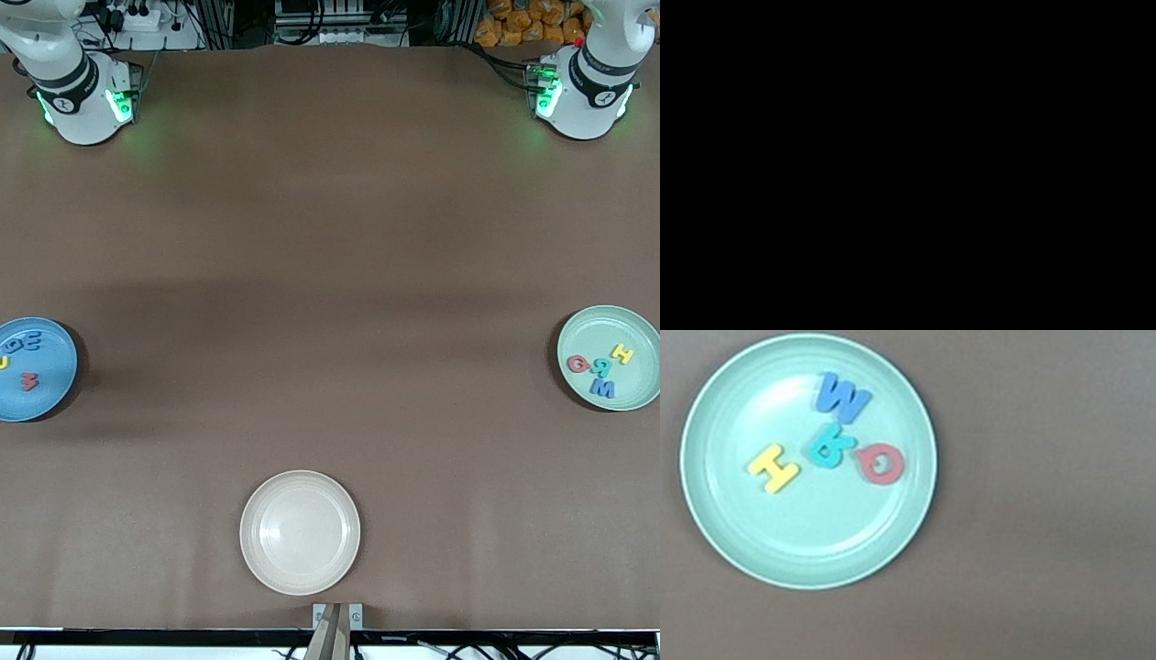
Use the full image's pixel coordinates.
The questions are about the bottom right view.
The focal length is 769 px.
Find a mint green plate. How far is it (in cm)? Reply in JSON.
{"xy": [773, 542], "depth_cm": 62.7}
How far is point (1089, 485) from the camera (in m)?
0.614
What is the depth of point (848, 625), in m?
0.644
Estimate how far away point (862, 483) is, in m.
0.617
